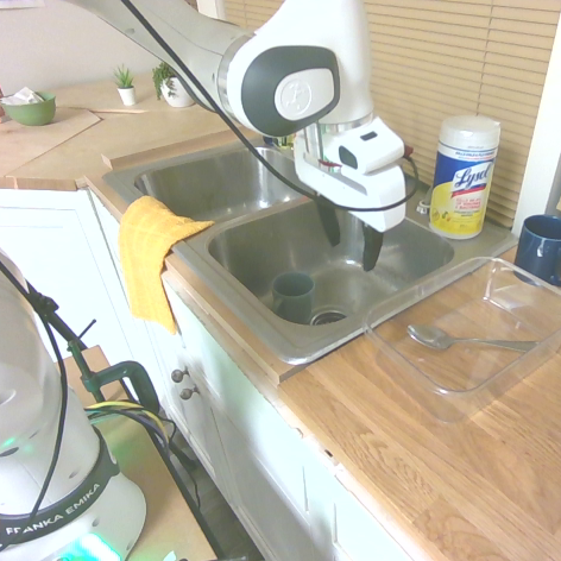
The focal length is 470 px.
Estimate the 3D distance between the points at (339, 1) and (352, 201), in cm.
21.9
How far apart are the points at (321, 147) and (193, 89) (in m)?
0.153
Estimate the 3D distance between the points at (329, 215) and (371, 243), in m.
0.096
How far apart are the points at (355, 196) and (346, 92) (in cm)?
12.4
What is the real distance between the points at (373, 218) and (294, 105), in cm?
17.0
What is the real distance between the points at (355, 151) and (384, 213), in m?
0.079
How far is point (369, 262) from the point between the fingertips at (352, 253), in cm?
5.3
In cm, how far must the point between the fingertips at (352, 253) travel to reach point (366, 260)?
5.4
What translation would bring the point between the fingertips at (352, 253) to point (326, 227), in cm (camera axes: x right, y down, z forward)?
-3.9, -4.0, 0.7
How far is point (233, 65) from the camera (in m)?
0.446
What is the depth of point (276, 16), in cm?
45.6
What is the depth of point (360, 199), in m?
0.576
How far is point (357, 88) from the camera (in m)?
0.514
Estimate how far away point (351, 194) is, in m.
0.590
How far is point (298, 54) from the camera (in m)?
0.440
